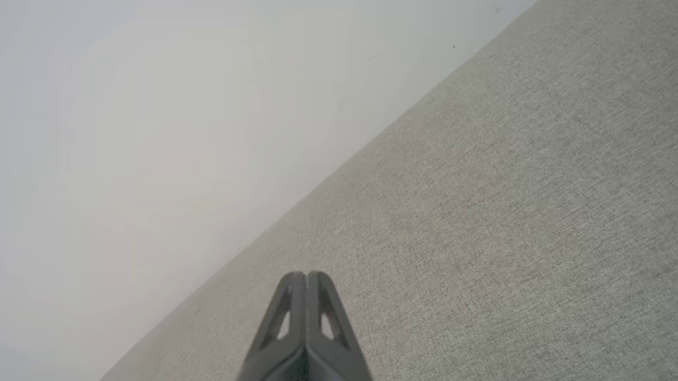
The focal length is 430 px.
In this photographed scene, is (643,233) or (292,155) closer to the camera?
(643,233)

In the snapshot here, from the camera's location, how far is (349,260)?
314mm

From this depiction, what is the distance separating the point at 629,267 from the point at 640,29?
0.167m

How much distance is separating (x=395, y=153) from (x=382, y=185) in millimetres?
44

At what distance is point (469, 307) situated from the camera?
0.215m

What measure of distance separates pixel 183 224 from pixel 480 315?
579 mm

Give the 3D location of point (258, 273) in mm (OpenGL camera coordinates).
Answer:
(-79, -81, -409)

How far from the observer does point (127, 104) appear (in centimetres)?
59.9

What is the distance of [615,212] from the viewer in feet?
0.656

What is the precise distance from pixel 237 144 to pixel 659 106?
1.726ft

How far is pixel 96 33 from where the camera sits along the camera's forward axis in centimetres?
55.2

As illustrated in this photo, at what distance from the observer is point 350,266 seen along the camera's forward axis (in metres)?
0.307

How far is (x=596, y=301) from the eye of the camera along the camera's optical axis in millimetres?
179

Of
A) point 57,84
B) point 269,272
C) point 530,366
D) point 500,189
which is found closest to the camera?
point 530,366

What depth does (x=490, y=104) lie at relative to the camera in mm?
333

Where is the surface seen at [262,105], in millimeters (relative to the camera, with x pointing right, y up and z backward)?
(-112, 123, -627)

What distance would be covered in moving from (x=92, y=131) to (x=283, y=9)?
0.320 metres

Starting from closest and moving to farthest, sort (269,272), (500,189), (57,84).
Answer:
(500,189) → (269,272) → (57,84)

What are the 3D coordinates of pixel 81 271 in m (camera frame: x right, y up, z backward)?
(-0.408, -0.125, -0.632)

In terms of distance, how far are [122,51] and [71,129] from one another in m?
0.140

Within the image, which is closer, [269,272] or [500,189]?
[500,189]

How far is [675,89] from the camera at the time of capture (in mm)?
225
